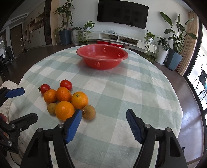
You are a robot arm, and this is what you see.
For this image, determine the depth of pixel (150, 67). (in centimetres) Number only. 34.2
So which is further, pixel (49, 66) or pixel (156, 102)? pixel (49, 66)
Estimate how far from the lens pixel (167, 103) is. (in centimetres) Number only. 18.4
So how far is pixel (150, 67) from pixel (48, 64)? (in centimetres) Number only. 48.6
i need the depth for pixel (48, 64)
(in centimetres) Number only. 28.2
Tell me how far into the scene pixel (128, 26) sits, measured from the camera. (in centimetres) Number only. 155.2
